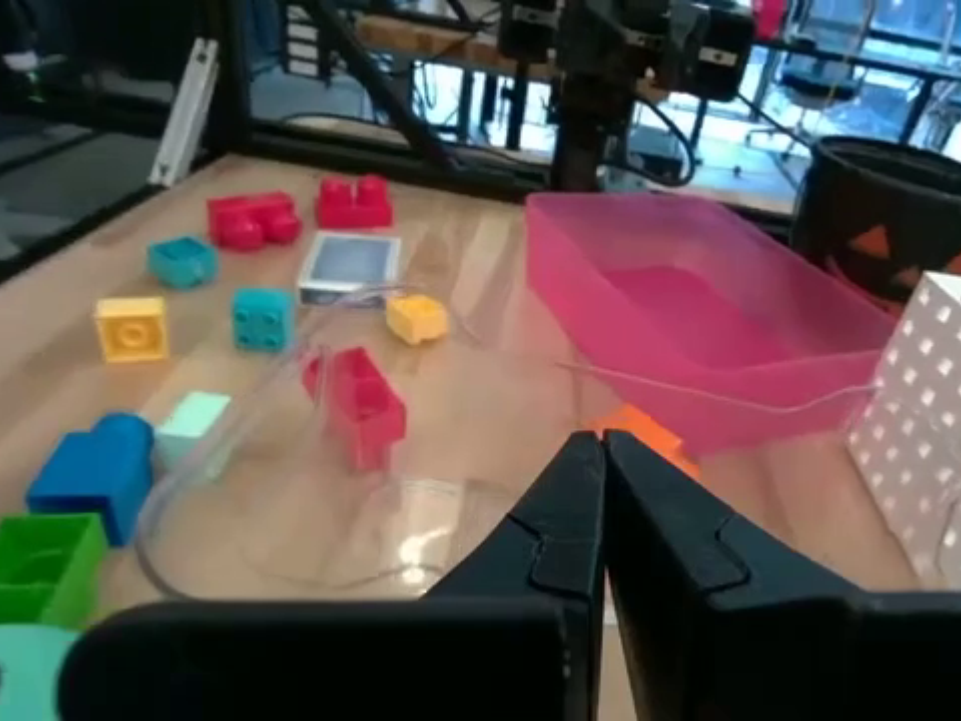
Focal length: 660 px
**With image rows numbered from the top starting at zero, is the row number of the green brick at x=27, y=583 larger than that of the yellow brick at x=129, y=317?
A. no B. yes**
B

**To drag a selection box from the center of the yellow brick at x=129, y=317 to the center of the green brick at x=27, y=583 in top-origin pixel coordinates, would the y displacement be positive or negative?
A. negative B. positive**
B

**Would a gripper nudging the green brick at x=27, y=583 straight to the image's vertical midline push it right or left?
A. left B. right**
B

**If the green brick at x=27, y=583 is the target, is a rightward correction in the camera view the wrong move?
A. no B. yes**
B

